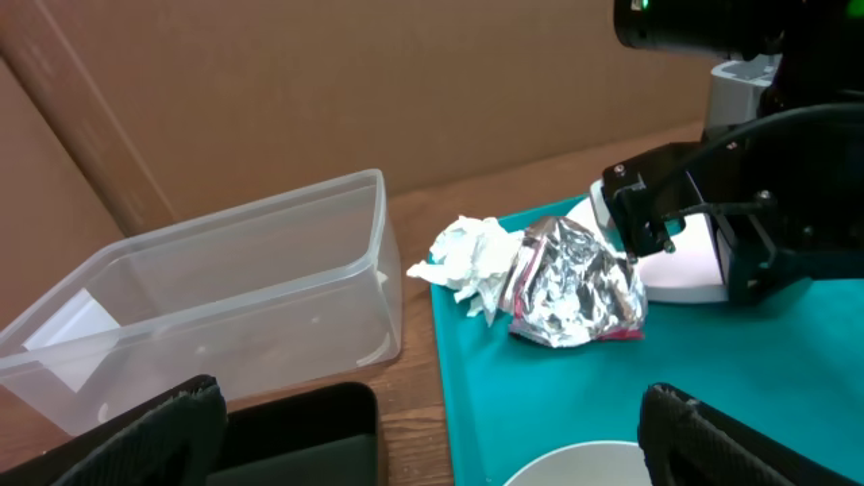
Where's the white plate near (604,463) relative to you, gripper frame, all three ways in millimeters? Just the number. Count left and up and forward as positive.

[-73, -93, 55]

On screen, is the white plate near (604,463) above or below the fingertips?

below

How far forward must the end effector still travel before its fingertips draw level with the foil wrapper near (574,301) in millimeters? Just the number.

182

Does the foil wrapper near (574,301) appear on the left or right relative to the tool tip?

right

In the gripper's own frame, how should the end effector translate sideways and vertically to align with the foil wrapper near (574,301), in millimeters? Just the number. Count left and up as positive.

[-96, -96]

